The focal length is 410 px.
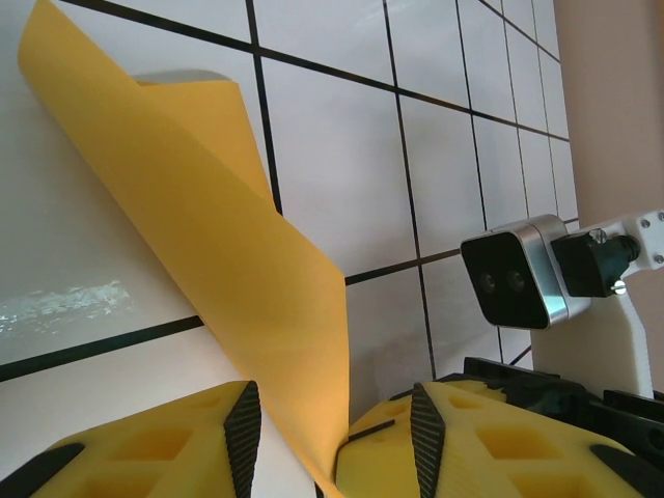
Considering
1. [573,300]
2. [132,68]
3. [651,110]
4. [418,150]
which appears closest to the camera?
[132,68]

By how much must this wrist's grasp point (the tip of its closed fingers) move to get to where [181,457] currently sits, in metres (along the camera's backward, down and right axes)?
(0.032, -0.003, -0.024)

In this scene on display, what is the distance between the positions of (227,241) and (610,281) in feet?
0.432

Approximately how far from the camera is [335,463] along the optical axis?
0.146m

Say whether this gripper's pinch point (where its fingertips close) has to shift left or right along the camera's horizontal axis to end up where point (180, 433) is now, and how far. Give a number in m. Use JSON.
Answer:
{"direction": "left", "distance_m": 0.028}

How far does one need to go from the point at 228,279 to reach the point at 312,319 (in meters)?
0.030

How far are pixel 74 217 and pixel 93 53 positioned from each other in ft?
0.144

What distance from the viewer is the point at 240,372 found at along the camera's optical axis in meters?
0.145

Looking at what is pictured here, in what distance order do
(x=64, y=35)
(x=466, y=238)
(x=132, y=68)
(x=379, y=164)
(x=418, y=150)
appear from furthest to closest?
(x=466, y=238)
(x=418, y=150)
(x=379, y=164)
(x=132, y=68)
(x=64, y=35)

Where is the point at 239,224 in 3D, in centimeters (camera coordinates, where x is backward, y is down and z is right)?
(-12.4, -0.8, -2.7)

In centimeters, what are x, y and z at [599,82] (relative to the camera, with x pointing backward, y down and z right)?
(-51.7, -21.5, 34.2)

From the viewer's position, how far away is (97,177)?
0.388ft

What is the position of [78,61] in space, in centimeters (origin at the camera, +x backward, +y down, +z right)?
(-10.6, -4.9, -6.6)

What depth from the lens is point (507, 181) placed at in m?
0.353

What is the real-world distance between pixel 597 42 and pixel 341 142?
0.506 meters

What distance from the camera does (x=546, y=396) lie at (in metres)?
0.139

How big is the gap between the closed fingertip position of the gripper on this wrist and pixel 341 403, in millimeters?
56

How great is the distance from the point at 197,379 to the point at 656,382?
60.2 cm

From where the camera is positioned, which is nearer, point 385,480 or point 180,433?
point 180,433

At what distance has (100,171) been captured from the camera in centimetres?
11.4

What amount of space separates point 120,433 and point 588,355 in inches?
6.40

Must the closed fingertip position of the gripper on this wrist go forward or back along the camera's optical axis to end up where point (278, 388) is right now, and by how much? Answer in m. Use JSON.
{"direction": "forward", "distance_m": 0.046}

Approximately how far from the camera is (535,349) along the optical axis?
18.0cm

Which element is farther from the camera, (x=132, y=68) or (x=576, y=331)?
(x=576, y=331)

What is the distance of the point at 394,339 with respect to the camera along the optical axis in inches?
8.54

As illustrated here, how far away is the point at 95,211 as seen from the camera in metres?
0.117

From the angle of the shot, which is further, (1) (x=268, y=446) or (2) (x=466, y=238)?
(2) (x=466, y=238)
